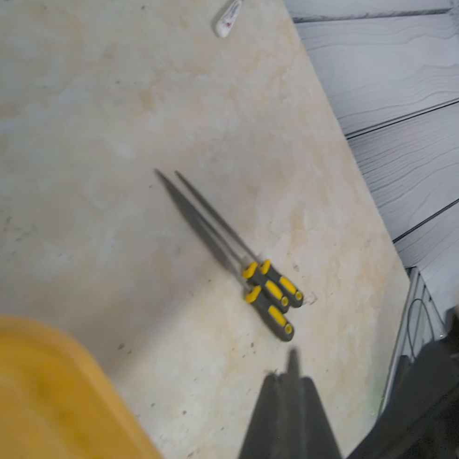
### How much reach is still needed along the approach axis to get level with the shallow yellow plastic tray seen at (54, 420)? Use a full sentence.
The shallow yellow plastic tray seen at (54, 420) lies ahead of the gripper tips, along the gripper axis, by 33 mm.

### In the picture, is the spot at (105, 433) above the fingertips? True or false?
False.

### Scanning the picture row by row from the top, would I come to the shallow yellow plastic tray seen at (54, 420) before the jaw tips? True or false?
False.

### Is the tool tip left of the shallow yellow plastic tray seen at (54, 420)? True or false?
False

